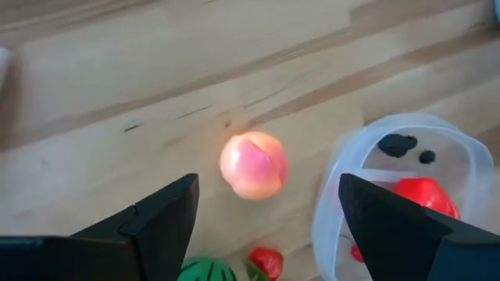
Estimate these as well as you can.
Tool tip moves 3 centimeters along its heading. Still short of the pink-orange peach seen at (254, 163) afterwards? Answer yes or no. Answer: Yes
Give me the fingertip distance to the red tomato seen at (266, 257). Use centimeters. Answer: 14
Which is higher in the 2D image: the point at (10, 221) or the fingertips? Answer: The fingertips
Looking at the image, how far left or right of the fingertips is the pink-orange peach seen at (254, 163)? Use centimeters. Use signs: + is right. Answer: -1
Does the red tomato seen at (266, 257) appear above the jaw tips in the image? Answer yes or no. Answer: No
